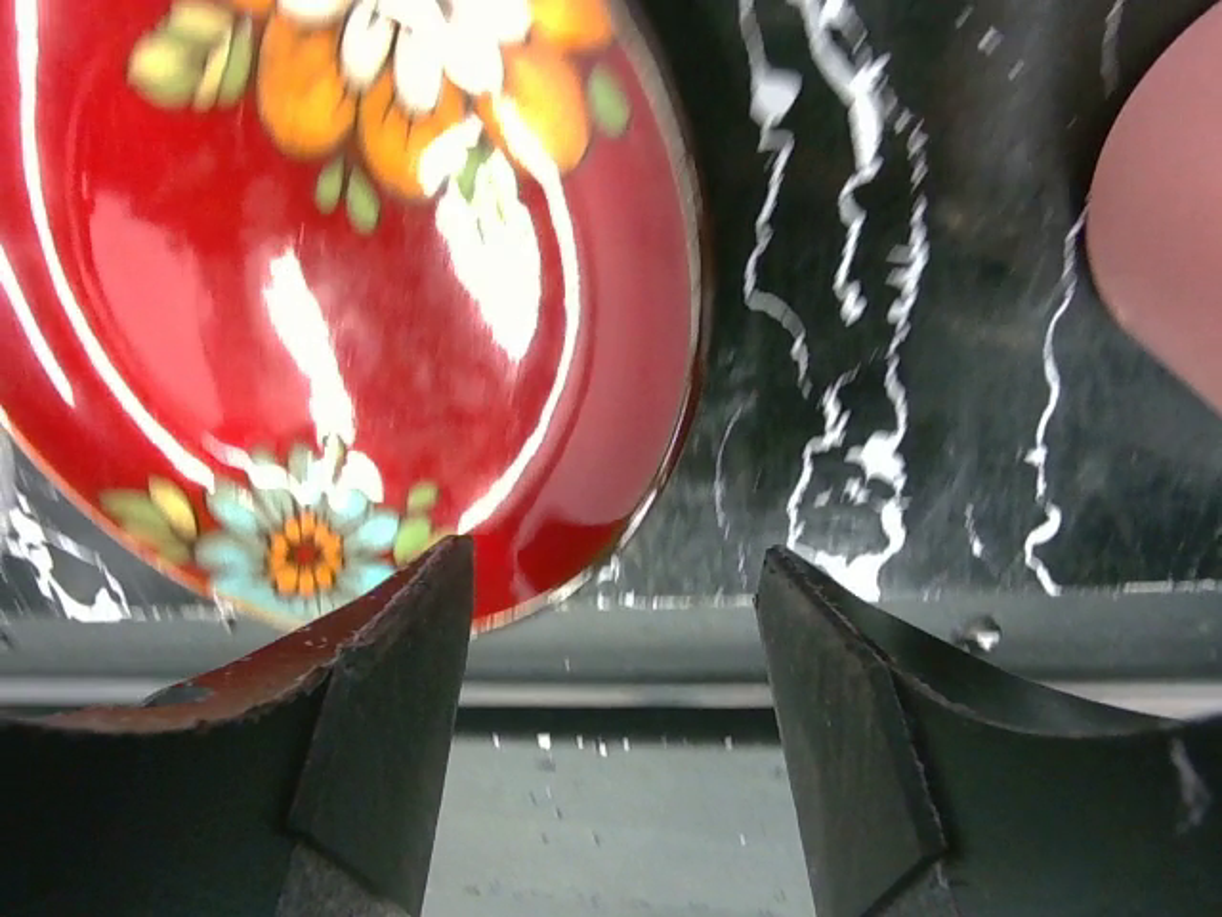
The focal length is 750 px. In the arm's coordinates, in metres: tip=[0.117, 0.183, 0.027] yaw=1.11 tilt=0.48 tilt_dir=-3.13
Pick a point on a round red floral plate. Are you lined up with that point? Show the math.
Round red floral plate: pixel (354, 297)
Where the gripper would land: (619, 542)
Gap right in the image ≈ -0.054 m
Gap up in the image ≈ 0.049 m
Image right, in the arm's axes = (cos(yaw), sin(yaw)) = (cos(1.11), sin(1.11)) = (0.445, 0.896)
Image up, in the arm's axes = (-sin(yaw), cos(yaw)) = (-0.896, 0.445)
Move = gap right × image right + gap up × image up = -0.054 × (0.445, 0.896) + 0.049 × (-0.896, 0.445) = (-0.068, -0.027) m
New position = tip + move = (0.117, 0.183) + (-0.068, -0.027) = (0.049, 0.156) m
Distance to move = √((-0.068)² + (-0.027)²) = 0.073 m
Lined up (within 0.02 m)? 0.073 ≥ 0.02, so no
